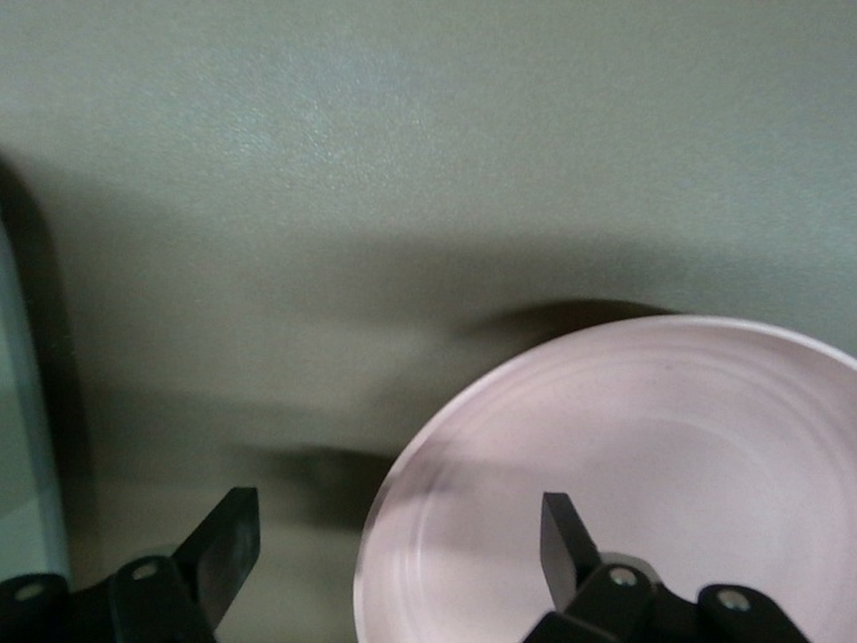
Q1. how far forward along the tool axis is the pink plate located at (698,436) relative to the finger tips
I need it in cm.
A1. About 1.8 cm, forward only.

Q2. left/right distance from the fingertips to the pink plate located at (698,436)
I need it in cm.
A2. Just about 10.3 cm right.

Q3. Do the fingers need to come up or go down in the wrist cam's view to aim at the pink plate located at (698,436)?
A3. Needs to go up.

